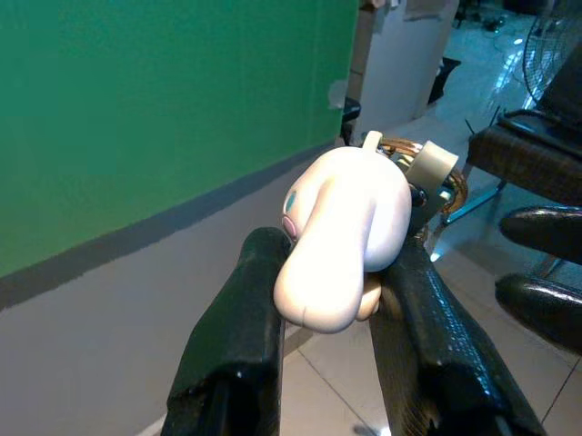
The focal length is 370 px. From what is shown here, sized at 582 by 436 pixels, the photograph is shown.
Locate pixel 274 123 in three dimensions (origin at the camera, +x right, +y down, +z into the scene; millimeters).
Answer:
(-26, -128, 503)

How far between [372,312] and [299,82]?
456 mm

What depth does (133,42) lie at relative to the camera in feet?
1.075

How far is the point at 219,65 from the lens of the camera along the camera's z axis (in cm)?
39.9

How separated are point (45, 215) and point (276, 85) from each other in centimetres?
29.7

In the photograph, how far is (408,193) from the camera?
0.277 feet

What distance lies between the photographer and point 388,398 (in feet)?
0.242

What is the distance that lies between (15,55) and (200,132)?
183 mm

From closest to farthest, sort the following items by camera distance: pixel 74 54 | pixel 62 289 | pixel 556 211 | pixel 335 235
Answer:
1. pixel 335 235
2. pixel 556 211
3. pixel 74 54
4. pixel 62 289

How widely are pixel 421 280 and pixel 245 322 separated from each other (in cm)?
3.4

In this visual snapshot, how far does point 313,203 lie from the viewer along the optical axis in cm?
7.9

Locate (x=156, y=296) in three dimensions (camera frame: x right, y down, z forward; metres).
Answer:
(-0.206, 0.119, 0.559)

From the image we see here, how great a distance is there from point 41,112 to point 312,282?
0.340 meters

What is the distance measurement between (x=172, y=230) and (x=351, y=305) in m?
0.471

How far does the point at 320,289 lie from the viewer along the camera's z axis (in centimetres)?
6.5

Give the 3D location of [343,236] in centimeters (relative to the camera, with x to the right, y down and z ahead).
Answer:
(1.0, 0.4, 7.1)

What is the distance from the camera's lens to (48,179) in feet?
1.124

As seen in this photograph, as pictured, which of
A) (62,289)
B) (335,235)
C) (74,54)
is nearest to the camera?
(335,235)

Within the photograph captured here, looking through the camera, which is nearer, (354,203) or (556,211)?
(354,203)

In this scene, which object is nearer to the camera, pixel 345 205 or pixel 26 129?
pixel 345 205

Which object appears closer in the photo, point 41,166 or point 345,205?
point 345,205

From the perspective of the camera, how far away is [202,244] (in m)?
0.564

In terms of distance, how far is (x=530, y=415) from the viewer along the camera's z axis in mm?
59
